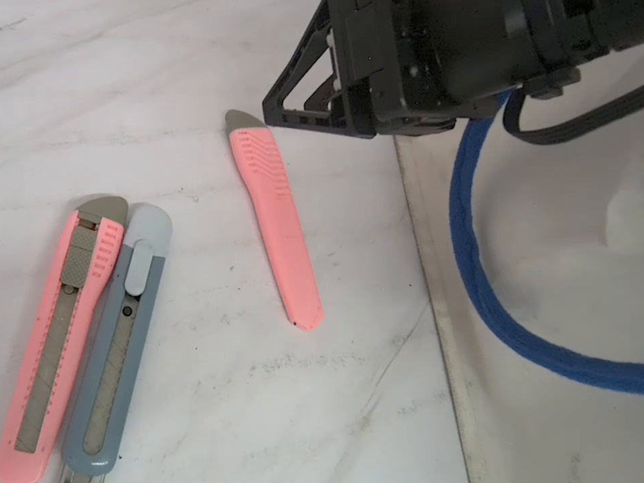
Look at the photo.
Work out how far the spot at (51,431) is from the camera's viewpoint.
19.2 centimetres

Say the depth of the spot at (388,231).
37.7 centimetres

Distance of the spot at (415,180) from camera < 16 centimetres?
no

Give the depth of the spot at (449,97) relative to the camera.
22.4 centimetres

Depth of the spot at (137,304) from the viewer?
24.0 centimetres

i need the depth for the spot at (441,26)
21.3 centimetres

